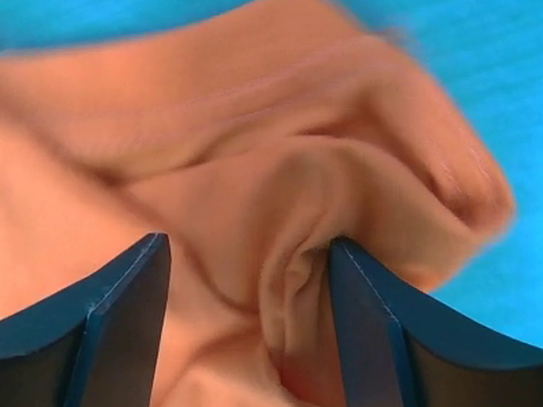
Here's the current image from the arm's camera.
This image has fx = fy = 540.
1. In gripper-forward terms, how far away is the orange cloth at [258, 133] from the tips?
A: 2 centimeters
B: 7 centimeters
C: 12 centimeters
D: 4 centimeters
A
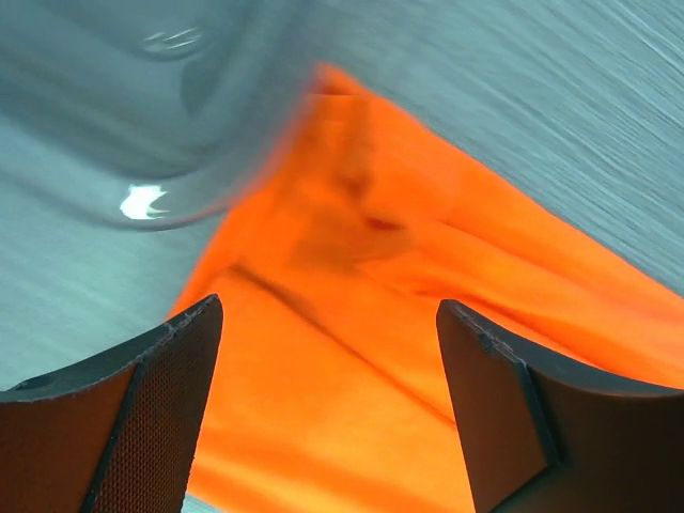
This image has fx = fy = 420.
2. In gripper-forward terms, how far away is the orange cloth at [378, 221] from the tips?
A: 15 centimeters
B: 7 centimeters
B
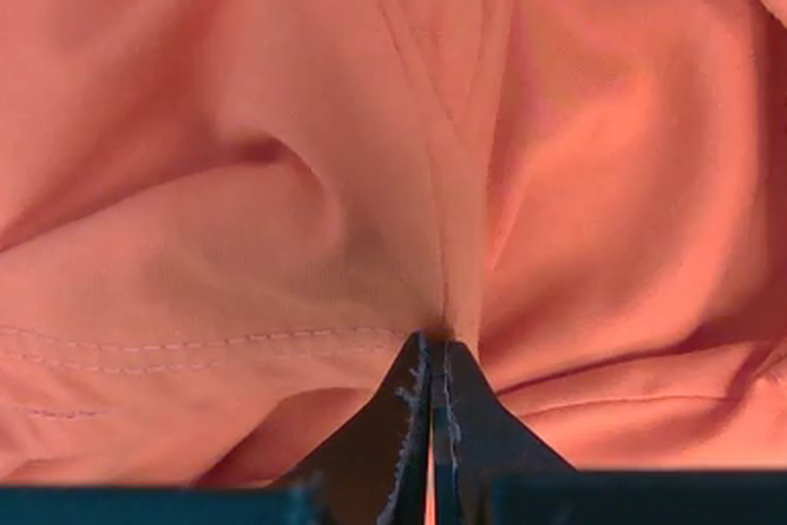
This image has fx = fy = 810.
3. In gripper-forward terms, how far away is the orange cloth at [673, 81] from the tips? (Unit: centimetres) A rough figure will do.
4 centimeters
